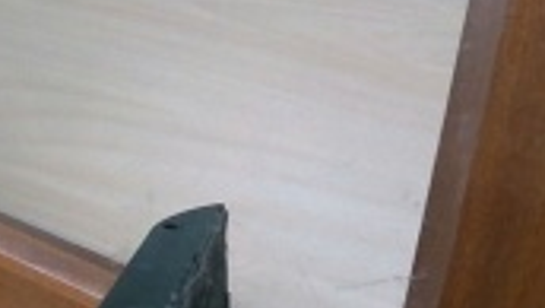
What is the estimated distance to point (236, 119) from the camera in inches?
9.34

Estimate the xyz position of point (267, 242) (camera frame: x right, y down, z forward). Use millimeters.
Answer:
(-1, 26, 201)

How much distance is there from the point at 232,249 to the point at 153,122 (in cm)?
6.4

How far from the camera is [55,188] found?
233 mm

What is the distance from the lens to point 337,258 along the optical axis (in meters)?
0.193

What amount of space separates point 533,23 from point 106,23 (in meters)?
0.239

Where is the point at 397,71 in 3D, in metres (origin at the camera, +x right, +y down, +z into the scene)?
(0.043, -0.028, 0.235)

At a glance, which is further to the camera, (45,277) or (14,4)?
(14,4)

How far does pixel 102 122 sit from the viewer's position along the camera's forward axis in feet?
0.816

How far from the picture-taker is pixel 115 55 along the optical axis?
0.889 ft

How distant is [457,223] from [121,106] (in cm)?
19.2

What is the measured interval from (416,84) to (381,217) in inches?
2.13

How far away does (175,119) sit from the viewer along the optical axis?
0.243 meters

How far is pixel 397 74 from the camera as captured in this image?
23.4 cm

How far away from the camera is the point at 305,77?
242mm

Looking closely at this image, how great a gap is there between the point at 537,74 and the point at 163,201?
0.164 meters

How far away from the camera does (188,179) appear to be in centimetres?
22.4

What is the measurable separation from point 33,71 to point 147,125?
0.062 metres

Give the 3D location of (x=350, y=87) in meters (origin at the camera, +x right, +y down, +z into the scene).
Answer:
(0.027, -0.022, 0.235)
